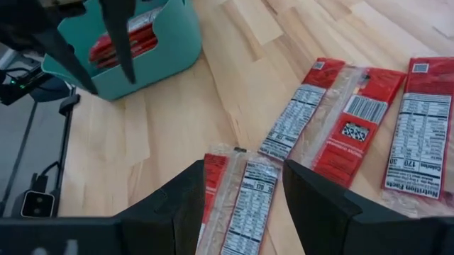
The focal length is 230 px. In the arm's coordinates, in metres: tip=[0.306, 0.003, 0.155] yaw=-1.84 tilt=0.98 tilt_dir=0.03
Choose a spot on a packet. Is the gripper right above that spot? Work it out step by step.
Packet: pixel (241, 191)
Where the gripper would land: (298, 223)
Offset right in the image ≈ -0.058 m
Offset up in the image ≈ 0.039 m
Image right, in the arm's axes = (cos(yaw), sin(yaw)) = (cos(-1.84), sin(-1.84)) = (-0.266, -0.964)
Image up, in the arm's axes = (-sin(yaw), cos(yaw)) = (0.964, -0.266)
Move = offset right × image right + offset up × image up = -0.058 × (-0.266, -0.964) + 0.039 × (0.964, -0.266) = (0.053, 0.046) m
Target = tip + move = (0.306, 0.003) + (0.053, 0.046) = (0.359, 0.049) m
Length of the move = √(0.053² + 0.046²) = 0.070 m
Lined up (within 0.02 m)? 0.070 ≥ 0.02, so no
